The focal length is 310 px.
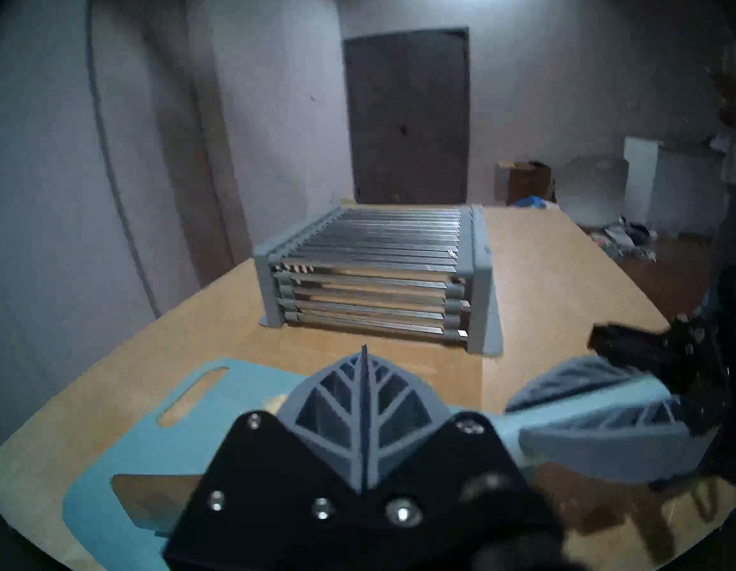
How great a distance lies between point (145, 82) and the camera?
129.0cm

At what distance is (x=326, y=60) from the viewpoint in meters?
3.218

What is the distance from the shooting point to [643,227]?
8.272 feet

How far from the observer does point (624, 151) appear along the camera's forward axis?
2958 mm

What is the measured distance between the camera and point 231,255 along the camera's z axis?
6.722 feet

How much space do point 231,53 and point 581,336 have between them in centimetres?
218.0

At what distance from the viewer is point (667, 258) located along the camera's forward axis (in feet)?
6.997

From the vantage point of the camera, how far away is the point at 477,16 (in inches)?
117.20

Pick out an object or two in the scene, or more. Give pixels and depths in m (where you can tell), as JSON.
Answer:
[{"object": "blue-grey cutting board", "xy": [119, 447], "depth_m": 0.201}, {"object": "grey slatted rack", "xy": [380, 276]}]

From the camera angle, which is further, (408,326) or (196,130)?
(196,130)

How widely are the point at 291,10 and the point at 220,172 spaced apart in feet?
6.594

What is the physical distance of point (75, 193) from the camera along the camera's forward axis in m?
0.929

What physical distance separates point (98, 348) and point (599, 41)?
16.432 feet

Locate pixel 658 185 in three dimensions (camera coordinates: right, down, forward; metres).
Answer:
(2.812, -0.945, 2.466)

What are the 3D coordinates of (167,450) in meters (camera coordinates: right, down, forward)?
(-0.146, 0.121, 0.204)

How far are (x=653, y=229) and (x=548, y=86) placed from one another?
195.6cm

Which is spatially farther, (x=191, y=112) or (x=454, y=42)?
(x=454, y=42)

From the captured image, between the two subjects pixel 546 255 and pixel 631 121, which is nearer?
pixel 546 255
